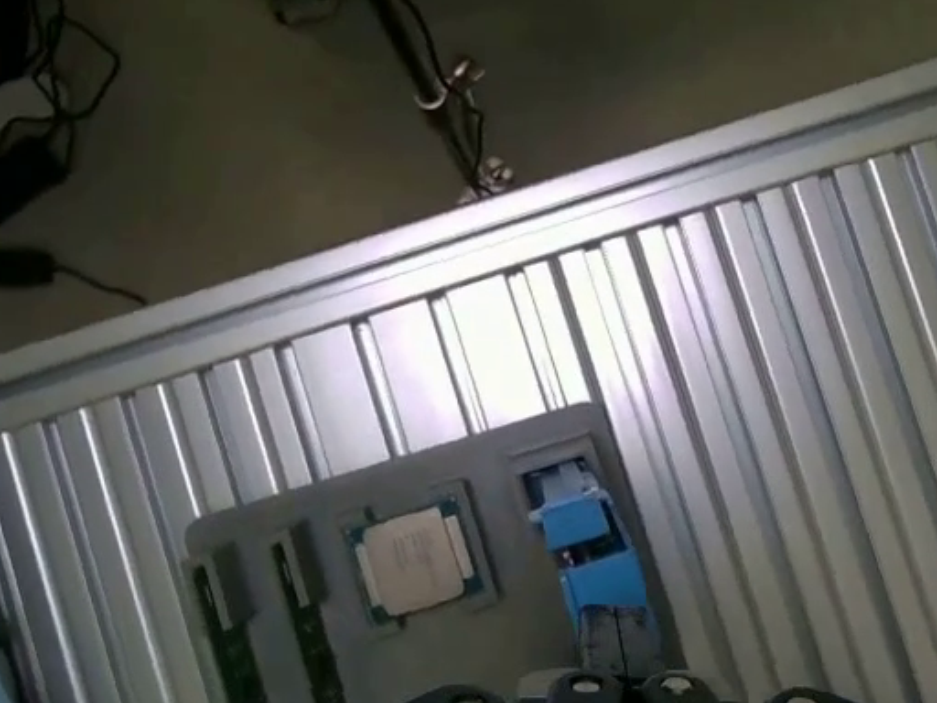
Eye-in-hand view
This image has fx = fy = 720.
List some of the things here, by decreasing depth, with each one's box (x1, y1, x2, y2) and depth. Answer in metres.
1. blue plastic part: [540, 496, 609, 551]; 0.183 m
2. blue plastic part: [562, 549, 648, 622]; 0.182 m

